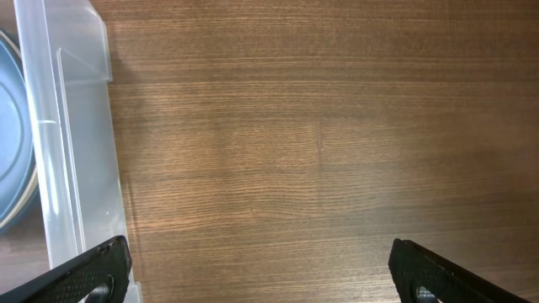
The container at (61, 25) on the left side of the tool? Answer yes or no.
Yes
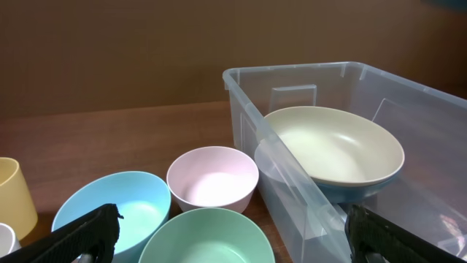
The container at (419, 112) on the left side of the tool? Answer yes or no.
No
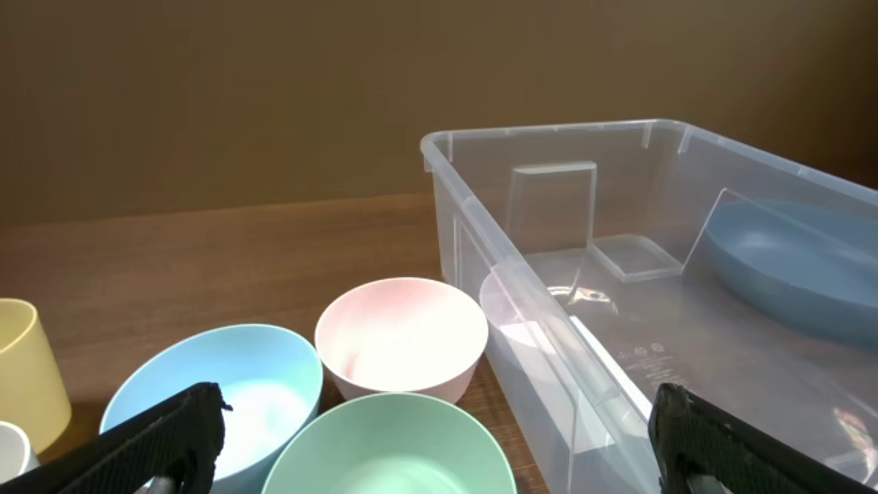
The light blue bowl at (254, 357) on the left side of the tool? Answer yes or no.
Yes
